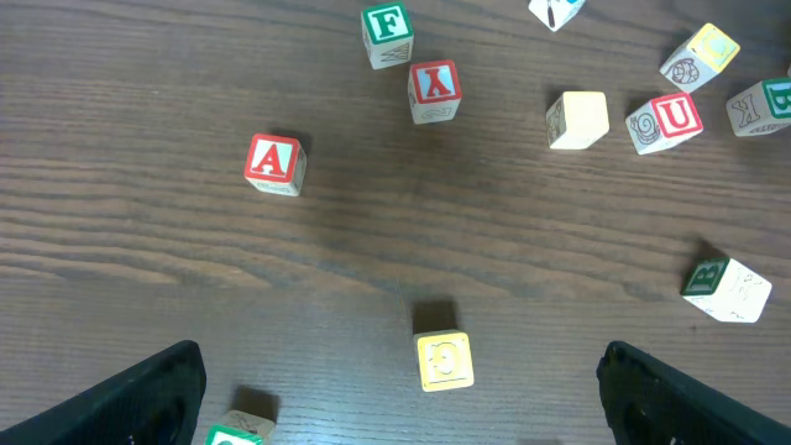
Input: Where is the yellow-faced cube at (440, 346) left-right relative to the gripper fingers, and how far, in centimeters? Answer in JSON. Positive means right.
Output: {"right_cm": 2.5}
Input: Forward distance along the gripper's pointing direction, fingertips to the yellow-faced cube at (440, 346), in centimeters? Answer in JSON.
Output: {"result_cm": 10.6}
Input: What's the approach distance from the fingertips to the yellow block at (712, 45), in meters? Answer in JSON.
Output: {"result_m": 0.239}
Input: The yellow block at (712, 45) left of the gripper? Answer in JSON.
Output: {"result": false}
